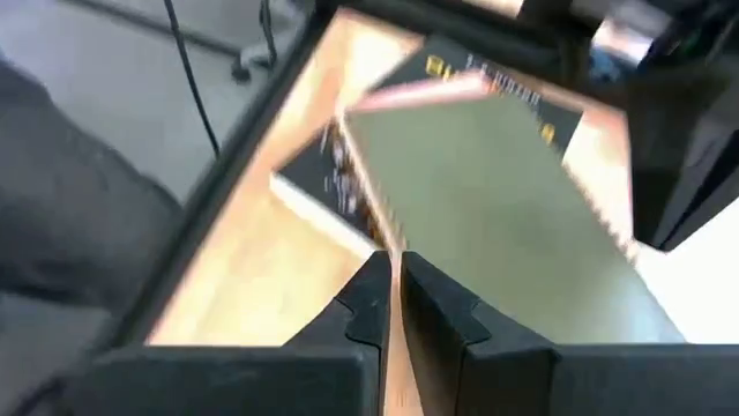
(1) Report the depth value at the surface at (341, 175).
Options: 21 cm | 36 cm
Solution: 21 cm
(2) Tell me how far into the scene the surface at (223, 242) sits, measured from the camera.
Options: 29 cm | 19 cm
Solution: 19 cm
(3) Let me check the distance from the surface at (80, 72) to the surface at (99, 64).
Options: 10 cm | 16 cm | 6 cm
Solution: 6 cm
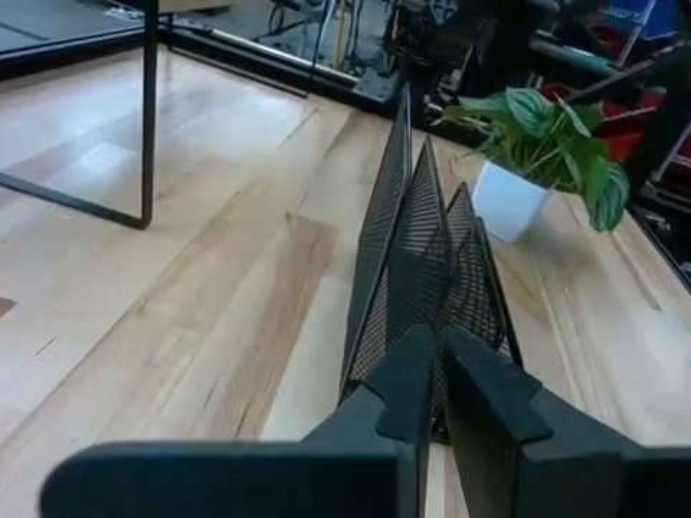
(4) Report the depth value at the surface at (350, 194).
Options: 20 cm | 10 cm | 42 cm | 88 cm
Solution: 42 cm
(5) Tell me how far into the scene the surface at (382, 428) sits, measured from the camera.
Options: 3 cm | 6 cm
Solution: 6 cm
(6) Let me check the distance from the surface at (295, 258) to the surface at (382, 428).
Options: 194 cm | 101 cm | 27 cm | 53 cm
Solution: 27 cm
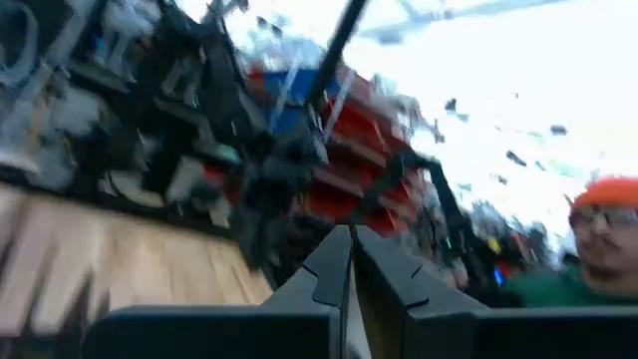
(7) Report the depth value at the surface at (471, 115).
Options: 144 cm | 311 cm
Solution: 311 cm
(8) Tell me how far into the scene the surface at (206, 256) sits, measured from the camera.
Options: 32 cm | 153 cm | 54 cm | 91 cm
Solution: 54 cm
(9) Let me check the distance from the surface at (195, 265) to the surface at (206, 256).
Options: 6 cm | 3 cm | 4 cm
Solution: 4 cm
